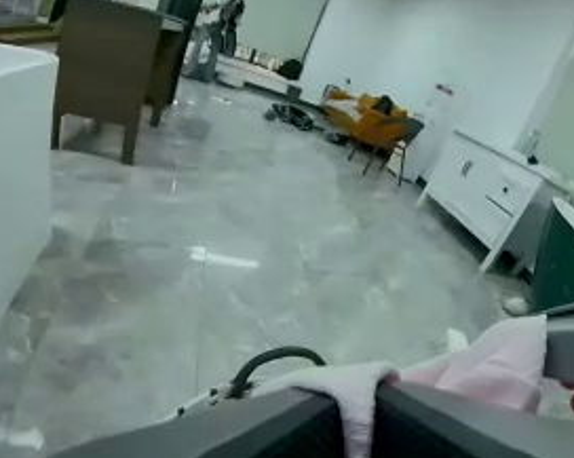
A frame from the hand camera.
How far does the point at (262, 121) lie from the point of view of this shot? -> 343.3 cm
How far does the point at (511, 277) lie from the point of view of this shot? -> 191.9 cm
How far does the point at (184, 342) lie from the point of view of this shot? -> 84.5 cm
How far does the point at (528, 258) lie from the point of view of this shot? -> 194.4 cm
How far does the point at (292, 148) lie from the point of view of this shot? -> 287.4 cm
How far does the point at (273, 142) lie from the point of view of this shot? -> 283.4 cm
